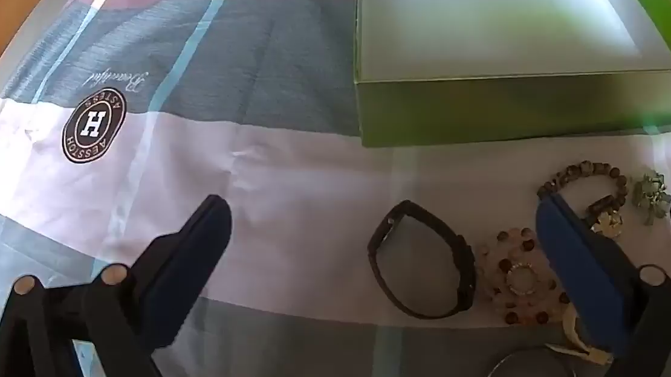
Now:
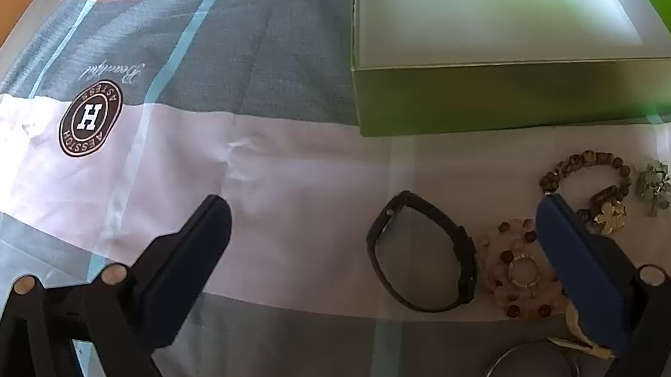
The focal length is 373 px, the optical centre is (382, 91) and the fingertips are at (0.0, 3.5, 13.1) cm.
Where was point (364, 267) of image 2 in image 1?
[366, 275]
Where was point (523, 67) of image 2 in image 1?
[523, 80]
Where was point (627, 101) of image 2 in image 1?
[625, 112]
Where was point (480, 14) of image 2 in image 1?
[481, 27]
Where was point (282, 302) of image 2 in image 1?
[285, 309]
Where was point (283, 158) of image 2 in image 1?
[286, 168]
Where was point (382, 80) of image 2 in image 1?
[385, 91]
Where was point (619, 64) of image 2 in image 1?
[617, 76]
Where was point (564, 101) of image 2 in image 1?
[564, 114]
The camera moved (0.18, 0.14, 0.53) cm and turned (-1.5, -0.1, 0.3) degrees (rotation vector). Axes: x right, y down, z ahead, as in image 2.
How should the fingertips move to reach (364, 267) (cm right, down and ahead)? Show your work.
Match in image 1: (366, 275)
Lens distortion: too large to triangulate
Depth by eye: about 19.8 cm
Right of the camera: about -1.0 cm
Down from the camera: about 10.2 cm
From the fingertips = (right, down, depth) - fingertips = (-1.0, 10.2, 19.8) - (0.0, 3.5, 13.1) = (-1.0, 6.7, 6.7) cm
Is that point where the fingertips would close? no
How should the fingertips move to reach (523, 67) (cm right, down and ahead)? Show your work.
Match in image 1: (523, 80)
Lens distortion: small
With the camera's turn undone = (523, 80) rotated by (1.5, 0.1, -0.3) degrees = (524, 69)
Disparity in y = 69 - 67 = 2 px, too small to triangulate
Depth by eye: about 19.5 cm
Right of the camera: about 7.8 cm
Down from the camera: about -1.3 cm
From the fingertips = (right, down, depth) - fingertips = (7.8, -1.3, 19.5) - (0.0, 3.5, 13.1) = (7.8, -4.8, 6.4) cm
Is that point where the fingertips would close? no
